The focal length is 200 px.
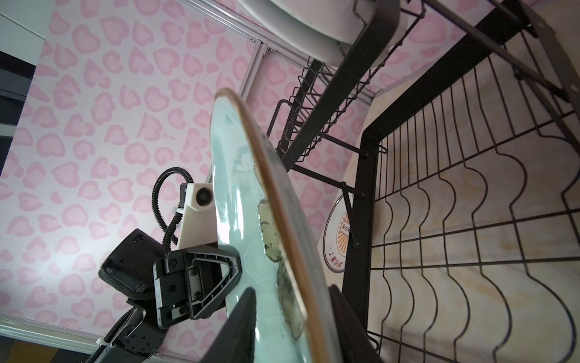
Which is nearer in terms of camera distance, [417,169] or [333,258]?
[417,169]

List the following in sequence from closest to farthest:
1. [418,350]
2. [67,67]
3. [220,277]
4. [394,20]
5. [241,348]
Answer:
1. [241,348]
2. [394,20]
3. [220,277]
4. [418,350]
5. [67,67]

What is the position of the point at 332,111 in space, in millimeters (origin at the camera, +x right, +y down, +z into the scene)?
(40, -59, 181)

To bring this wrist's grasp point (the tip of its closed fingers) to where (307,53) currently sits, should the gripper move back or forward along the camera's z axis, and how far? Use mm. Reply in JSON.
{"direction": "forward", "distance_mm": 55}

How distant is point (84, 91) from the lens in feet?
1.953

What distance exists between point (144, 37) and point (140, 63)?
7.3 centimetres

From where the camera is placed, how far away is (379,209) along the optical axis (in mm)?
398

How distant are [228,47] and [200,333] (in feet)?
2.954

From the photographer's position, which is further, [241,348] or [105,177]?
[105,177]

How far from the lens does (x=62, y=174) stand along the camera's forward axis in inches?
23.98

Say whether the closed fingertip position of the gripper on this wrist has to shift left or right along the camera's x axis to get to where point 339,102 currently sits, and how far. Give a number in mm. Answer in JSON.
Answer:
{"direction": "right", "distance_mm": 43}

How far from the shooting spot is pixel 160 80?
0.623 m

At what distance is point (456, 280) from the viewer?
0.237m

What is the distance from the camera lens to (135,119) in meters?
0.624

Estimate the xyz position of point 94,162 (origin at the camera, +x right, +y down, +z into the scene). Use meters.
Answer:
(-0.592, -0.058, 0.618)

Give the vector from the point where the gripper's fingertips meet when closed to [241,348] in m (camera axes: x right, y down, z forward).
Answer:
(-0.016, 0.001, -0.027)

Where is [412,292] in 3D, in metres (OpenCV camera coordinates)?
(0.172, 0.141, 0.278)

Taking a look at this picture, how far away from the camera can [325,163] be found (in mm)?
735

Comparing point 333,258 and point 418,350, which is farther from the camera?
point 333,258

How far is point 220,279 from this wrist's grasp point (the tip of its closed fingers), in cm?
15.2

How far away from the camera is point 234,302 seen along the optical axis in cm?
19.1

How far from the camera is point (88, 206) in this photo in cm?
62.8

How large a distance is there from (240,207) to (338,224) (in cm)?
45.3

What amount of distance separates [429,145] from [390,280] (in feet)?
0.706

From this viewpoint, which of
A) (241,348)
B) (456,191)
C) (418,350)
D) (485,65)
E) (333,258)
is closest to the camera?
(241,348)

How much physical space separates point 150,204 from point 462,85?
824 millimetres

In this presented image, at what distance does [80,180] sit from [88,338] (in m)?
0.477
